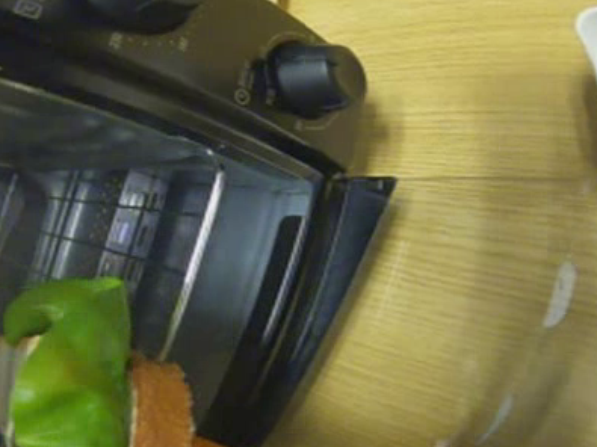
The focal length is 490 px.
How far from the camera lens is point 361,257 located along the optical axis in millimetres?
182

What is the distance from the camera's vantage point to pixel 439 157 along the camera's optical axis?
184 mm

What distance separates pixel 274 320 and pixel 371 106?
111mm

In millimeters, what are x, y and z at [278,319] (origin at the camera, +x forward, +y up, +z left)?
(174, -38, 6)

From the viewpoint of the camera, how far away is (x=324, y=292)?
175 mm

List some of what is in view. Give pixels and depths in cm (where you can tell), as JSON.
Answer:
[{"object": "toaster oven", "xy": [64, 209]}, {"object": "sandwich", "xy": [86, 434], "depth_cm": 9.2}]

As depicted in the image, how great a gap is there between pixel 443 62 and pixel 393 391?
143 mm

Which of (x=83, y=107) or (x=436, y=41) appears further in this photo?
(x=436, y=41)

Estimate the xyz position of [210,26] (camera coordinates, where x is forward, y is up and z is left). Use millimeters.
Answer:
(142, 69, 21)

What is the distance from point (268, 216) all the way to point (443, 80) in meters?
0.098

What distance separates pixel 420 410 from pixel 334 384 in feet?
0.127

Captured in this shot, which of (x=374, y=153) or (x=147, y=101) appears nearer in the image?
(x=147, y=101)

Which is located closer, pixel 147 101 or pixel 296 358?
pixel 147 101

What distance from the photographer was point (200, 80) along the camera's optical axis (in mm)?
139

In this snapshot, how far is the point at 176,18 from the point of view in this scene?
0.125 m

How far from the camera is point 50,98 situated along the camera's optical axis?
127 millimetres

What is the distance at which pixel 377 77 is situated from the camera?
21.1 cm

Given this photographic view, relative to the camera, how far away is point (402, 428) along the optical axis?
0.526ft
